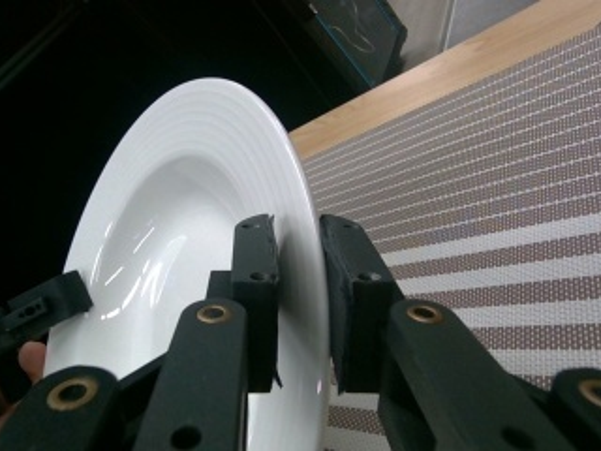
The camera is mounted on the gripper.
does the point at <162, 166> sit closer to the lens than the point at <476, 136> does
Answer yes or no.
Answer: yes
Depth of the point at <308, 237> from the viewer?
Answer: Along the camera's viewing axis, the point at <308, 237> is 0.091 metres out.
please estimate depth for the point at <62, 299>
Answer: The z-distance from the camera to the point at <62, 299> is 0.207 metres.
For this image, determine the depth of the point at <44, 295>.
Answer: The distance from the camera to the point at <44, 295> is 0.208 metres.
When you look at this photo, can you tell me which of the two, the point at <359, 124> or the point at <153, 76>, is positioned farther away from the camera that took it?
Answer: Between the point at <359, 124> and the point at <153, 76>, the more distant from the lens is the point at <153, 76>.
